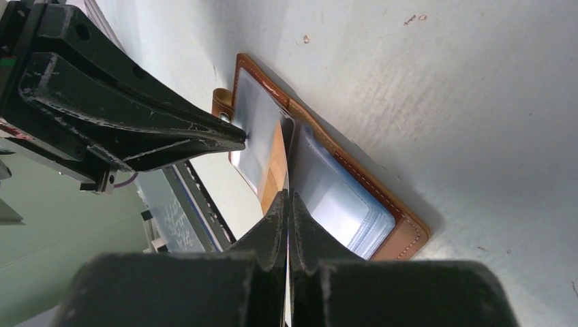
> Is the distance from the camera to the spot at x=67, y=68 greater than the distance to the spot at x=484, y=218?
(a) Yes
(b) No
a
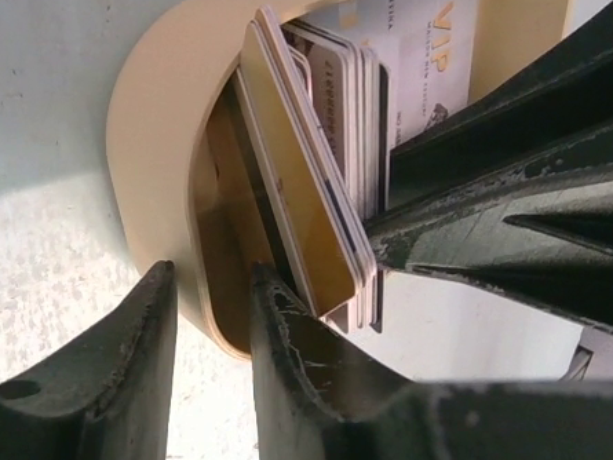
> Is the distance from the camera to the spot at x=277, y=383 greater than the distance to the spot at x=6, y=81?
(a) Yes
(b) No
b
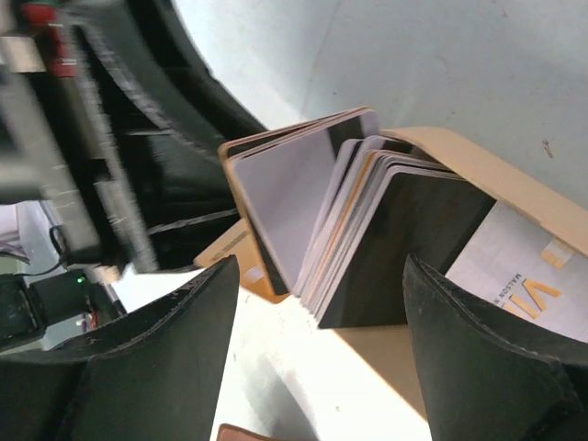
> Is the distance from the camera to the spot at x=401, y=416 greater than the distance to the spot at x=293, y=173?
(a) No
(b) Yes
b
